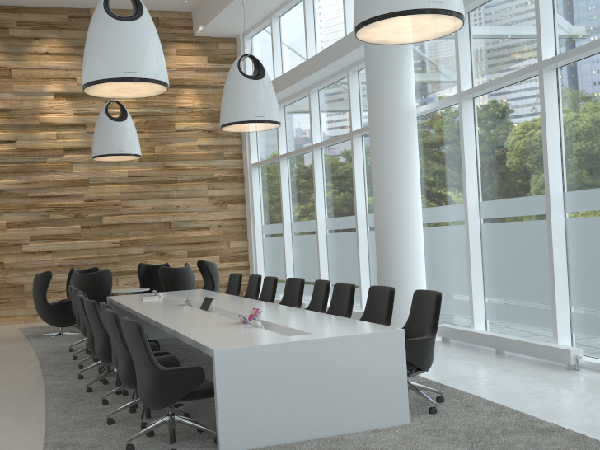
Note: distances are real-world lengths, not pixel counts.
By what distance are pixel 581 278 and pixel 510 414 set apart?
252 cm

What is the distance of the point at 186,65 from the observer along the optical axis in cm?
1647

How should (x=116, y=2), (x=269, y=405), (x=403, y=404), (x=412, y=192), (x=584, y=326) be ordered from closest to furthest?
(x=269, y=405), (x=403, y=404), (x=584, y=326), (x=412, y=192), (x=116, y=2)

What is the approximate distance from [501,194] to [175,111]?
30.7 ft

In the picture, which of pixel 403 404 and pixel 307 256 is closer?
pixel 403 404

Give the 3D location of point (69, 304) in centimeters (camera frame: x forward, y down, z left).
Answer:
(1231, 136, 393)

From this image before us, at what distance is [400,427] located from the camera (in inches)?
217

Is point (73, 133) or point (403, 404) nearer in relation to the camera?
point (403, 404)

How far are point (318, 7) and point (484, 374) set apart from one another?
8519mm

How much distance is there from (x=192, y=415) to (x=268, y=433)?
4.07 feet

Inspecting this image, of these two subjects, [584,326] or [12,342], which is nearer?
[584,326]

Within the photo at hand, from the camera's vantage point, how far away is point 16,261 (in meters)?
15.1

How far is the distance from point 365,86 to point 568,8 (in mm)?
4768

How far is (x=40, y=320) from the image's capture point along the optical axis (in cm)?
1526

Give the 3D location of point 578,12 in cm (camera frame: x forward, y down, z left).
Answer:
(757, -215, -282)

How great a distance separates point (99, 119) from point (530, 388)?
9045mm

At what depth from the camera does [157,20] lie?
53.6ft

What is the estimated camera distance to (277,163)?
15.7 m

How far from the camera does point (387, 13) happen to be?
554cm

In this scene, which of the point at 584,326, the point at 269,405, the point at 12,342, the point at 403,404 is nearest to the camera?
the point at 269,405

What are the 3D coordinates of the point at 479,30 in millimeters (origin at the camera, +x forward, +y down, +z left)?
(9232, -2410, -2224)

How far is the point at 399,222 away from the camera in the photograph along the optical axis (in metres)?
9.85

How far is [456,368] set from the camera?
7752 millimetres
